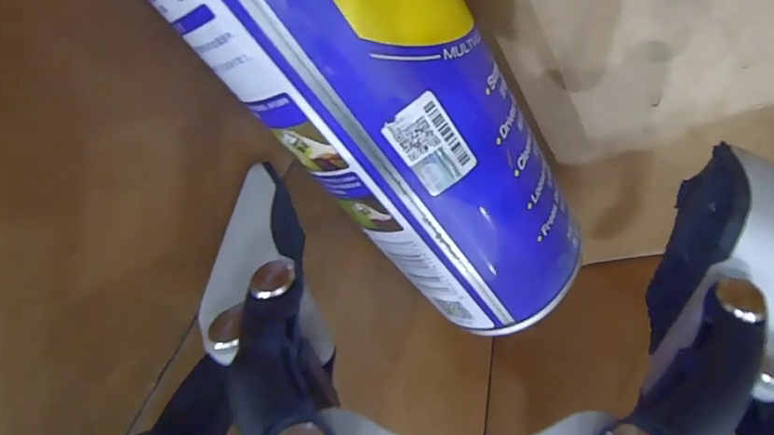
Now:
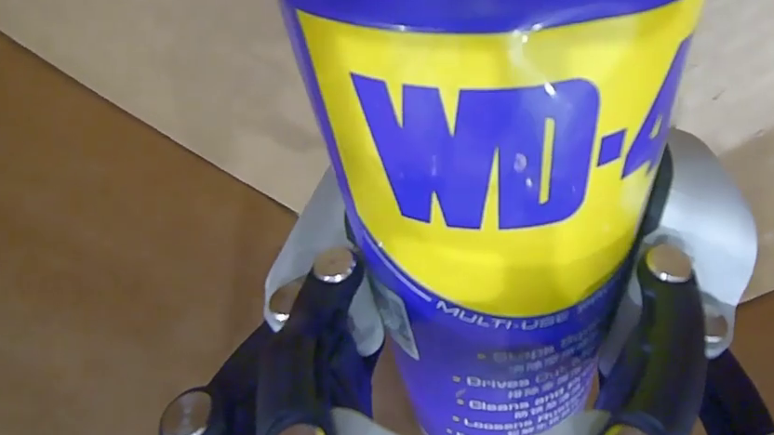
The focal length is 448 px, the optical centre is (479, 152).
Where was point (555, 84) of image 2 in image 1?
moved
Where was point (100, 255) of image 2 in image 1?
hidden
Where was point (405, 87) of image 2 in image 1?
moved
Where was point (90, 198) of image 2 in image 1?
out of view
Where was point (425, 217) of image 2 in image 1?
moved
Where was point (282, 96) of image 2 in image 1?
out of view
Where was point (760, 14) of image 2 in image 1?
out of view
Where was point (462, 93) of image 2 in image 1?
moved
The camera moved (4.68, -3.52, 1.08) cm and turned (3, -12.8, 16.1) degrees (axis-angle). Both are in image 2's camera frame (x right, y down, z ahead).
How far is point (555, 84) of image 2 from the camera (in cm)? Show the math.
Match in image 1: it moved, so can't triangulate
Depth ≈ 5.7 cm
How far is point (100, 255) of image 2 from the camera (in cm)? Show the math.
Match in image 1: hidden, so can't triangulate
Depth ≈ 11.8 cm
